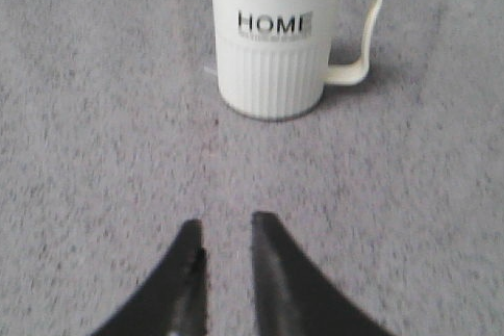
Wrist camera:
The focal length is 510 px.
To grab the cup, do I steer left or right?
right

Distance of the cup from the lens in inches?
11.1 inches

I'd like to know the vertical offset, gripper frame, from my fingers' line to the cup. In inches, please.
up 0.7 inches

